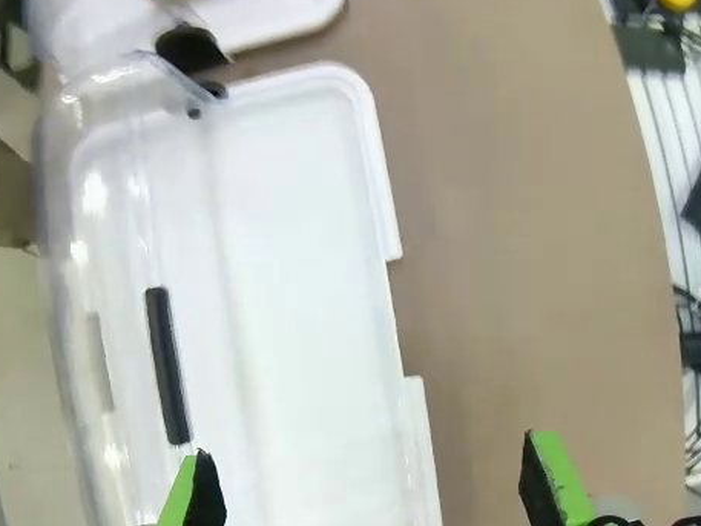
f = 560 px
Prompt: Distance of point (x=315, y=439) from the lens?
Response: Somewhere near 47.7 cm.

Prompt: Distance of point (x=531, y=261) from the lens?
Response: Somewhere near 47.2 cm.

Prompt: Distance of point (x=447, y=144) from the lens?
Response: Somewhere near 48.4 cm.

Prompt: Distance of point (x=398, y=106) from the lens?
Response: Somewhere near 49.0 cm.

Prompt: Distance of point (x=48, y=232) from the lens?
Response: Somewhere near 49.8 cm.

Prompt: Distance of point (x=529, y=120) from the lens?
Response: Somewhere near 47.7 cm.

